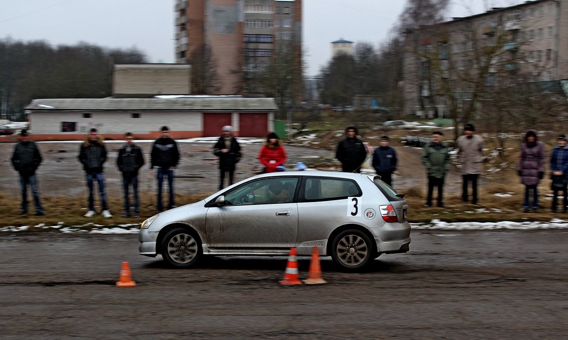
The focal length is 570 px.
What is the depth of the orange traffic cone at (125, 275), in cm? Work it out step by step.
Opposite edges: (125, 261), (125, 286)
Real size ≈ 33.1 cm
Size in pixels = 286 - 261 = 25 px
Depth = focal length × real size / size in pixels = 570 × 33.1 / 25 = 754.7 cm
